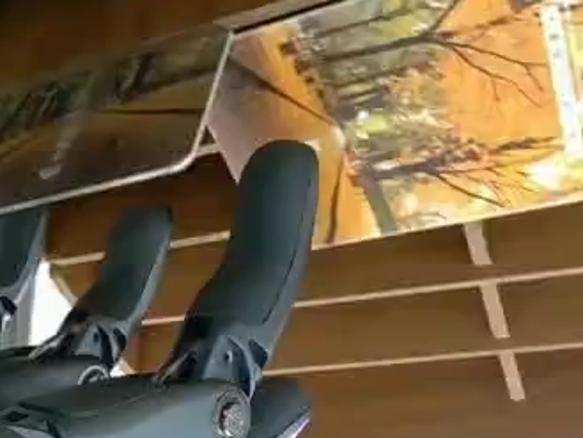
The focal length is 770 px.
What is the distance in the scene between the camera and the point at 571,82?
0.143 m

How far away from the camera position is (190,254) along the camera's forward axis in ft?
0.698

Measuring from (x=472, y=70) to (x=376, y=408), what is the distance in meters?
0.144

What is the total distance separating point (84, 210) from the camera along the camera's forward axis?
0.202m

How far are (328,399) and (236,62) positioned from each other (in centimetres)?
15.0

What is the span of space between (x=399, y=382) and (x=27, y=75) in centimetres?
15.9

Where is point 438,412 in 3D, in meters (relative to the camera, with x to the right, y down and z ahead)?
(0.044, 0.060, 0.249)

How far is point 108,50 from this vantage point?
15.0cm

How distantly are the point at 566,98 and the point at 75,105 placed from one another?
0.089 meters

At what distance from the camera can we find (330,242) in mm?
176

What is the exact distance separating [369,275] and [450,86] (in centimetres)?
7.5

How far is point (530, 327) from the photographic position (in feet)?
0.712

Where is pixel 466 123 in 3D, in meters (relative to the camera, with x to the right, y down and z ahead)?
(0.032, -0.018, 0.151)

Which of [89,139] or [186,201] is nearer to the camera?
[89,139]

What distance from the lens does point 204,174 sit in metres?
0.192

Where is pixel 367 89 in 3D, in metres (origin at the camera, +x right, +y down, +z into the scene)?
(0.014, -0.024, 0.148)

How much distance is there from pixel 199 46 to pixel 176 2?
1.6cm

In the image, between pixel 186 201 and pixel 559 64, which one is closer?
pixel 559 64

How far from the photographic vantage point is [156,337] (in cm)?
23.1

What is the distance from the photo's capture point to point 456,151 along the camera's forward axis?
15.6 centimetres
